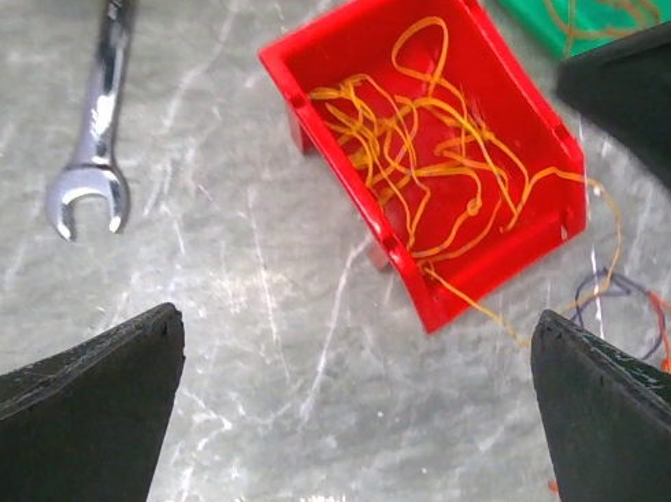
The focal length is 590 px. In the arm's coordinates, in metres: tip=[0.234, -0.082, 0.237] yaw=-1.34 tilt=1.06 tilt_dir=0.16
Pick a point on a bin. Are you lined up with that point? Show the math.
Bin: pixel (486, 266)
Spot straight below the gripper: (328, 335)
Gap right in the picture: about 0.088 m
Gap up in the picture: about 0.040 m
Picture right, in the arm's axes = (cos(yaw), sin(yaw)) = (cos(-1.34), sin(-1.34)) = (0.229, -0.973)
Picture up, in the arm's axes = (-sin(yaw), cos(yaw)) = (0.973, 0.229)
Move = gap right * picture right + gap up * picture up = 0.088 * (0.229, -0.973) + 0.040 * (0.973, 0.229) = (0.059, -0.076) m
Target = tip + move = (0.234, -0.082) + (0.059, -0.076) = (0.293, -0.158) m
Length of the move = sqrt(0.059^2 + (-0.076)^2) = 0.096 m
Lined up (within 0.02 m)? 0.096 >= 0.02, so no
